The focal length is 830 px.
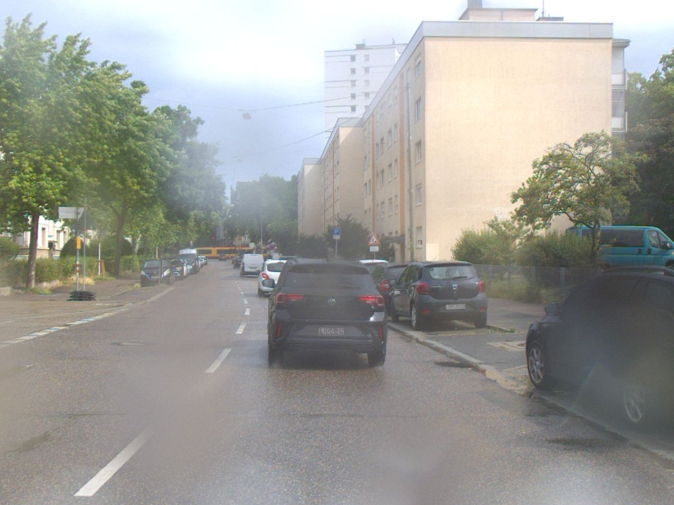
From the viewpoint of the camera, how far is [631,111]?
6073cm

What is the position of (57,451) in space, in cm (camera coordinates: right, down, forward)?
(-226, 154, 667)

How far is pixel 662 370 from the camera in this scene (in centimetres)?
721

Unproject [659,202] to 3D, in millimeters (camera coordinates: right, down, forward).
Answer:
(19927, -2961, 51480)

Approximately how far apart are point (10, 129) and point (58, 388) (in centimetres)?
2920

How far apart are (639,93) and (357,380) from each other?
54517 mm

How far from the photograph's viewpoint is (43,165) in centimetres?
3238

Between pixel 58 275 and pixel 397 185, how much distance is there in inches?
1180

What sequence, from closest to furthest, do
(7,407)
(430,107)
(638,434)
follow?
(638,434)
(7,407)
(430,107)

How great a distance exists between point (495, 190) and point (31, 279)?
101 ft

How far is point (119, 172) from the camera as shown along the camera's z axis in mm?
34799

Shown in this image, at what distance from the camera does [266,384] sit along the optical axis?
10628 millimetres

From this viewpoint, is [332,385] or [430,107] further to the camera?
[430,107]

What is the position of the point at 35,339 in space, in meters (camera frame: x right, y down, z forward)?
(-5.54, 1.53, 15.19)

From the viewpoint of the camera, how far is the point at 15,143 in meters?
32.4

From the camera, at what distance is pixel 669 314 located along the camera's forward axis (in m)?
7.18

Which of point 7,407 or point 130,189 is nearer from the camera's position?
point 7,407

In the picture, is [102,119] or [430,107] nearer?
[102,119]

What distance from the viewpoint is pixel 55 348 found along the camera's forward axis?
46.3 ft

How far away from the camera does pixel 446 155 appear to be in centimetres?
5406

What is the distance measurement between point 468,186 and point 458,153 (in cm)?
215

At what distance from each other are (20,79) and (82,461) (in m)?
29.4

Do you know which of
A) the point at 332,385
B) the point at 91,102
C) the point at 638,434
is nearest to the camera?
the point at 638,434
